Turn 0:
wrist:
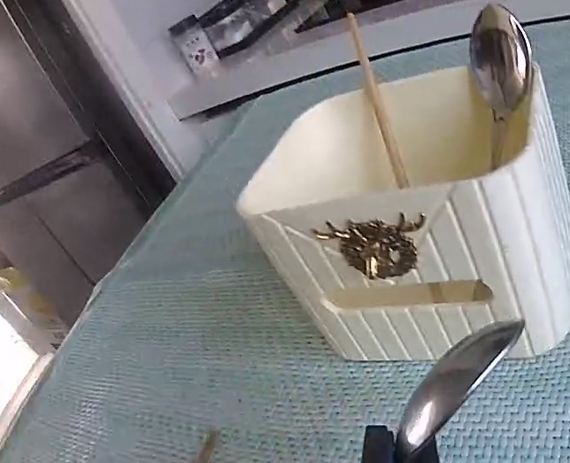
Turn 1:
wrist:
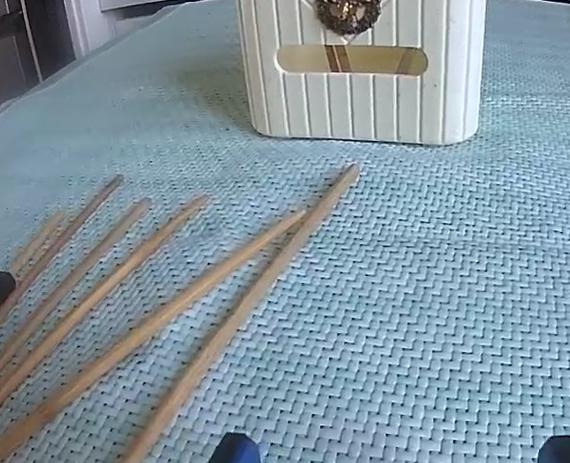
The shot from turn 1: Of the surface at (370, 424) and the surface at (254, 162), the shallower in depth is the surface at (370, 424).
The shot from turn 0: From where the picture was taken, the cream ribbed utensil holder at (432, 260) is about 10 in away.
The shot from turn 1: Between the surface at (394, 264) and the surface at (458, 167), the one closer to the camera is the surface at (394, 264).
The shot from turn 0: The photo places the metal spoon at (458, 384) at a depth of 5 in.
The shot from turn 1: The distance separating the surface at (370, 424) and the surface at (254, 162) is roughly 8 in.
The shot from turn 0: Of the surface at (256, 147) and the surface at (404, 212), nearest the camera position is the surface at (404, 212).
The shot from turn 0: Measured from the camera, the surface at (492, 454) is 10 in away.
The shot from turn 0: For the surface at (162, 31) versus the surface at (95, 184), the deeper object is the surface at (95, 184).
